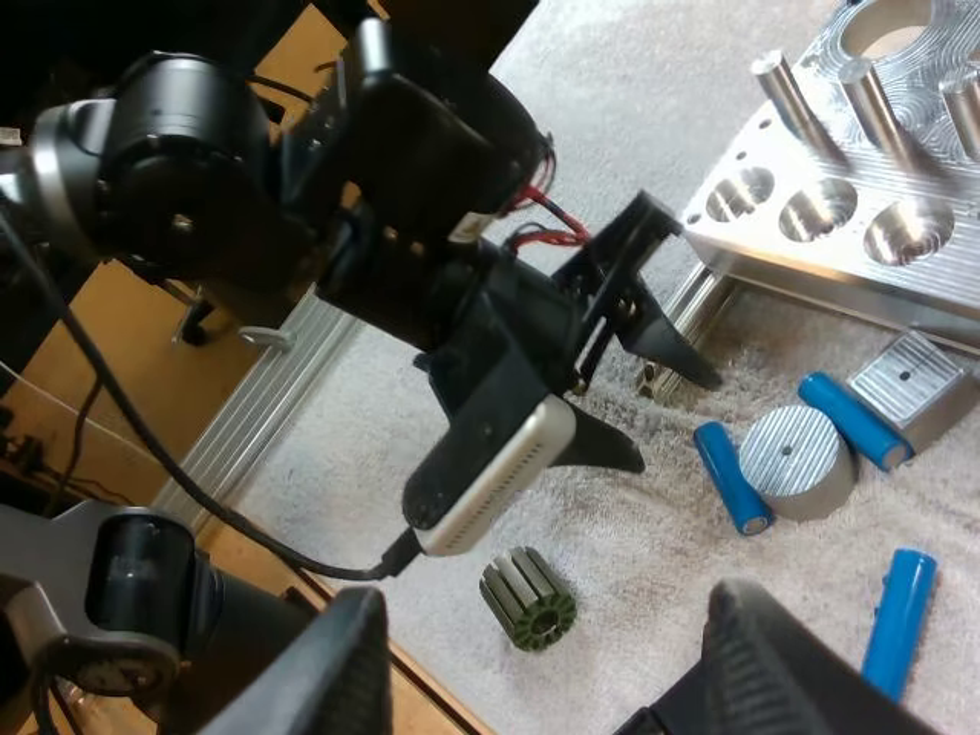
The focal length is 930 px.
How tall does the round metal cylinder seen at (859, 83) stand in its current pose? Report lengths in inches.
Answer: Approx. 4.0 in.
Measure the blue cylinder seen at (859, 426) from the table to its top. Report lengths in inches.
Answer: Approx. 0.8 in.
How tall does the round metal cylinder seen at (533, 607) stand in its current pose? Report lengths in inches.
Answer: Approx. 1.4 in.
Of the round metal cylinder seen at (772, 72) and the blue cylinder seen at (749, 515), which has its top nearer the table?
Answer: The blue cylinder.
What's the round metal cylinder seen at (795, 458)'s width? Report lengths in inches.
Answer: Approx. 1.8 in.
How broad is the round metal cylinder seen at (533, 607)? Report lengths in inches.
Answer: Approx. 1.5 in.
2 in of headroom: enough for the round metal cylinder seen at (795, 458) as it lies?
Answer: Yes.
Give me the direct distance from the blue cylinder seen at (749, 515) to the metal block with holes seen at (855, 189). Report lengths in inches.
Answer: Approx. 6.8 in.
